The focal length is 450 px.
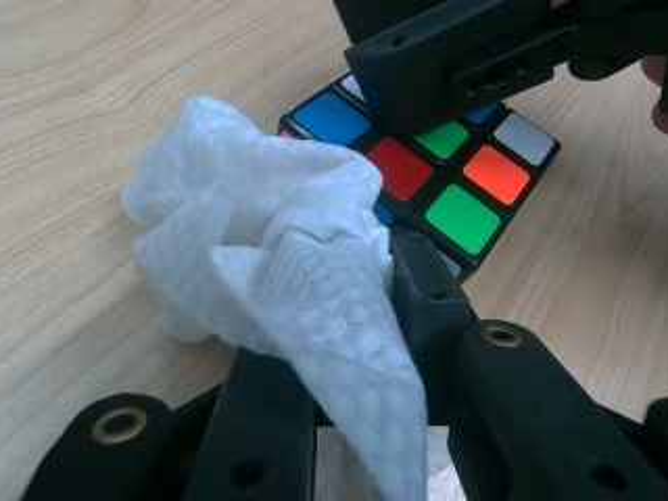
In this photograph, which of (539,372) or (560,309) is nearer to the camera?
(539,372)

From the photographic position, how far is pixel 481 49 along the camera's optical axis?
102 mm

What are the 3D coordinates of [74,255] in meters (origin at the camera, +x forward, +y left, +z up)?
(0.132, 0.078, -0.002)

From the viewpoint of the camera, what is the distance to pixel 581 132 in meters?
0.22

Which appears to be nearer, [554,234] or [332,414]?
[332,414]

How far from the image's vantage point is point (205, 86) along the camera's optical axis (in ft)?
0.59

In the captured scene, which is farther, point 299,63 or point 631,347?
point 299,63

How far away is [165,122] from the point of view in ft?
0.54

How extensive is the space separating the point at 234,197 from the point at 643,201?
7.93 inches

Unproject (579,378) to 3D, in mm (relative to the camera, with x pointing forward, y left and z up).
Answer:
(153, -82, -43)

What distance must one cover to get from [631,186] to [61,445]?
0.24m

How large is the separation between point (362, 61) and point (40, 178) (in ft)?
0.36

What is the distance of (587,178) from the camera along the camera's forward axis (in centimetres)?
20.8

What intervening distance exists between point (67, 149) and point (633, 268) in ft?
0.72

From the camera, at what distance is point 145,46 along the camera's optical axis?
0.598 feet

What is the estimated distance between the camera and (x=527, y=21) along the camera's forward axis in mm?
97

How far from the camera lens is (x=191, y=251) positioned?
0.09 m

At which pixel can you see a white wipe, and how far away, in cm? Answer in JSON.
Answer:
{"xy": [270, 245], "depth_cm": 7.6}
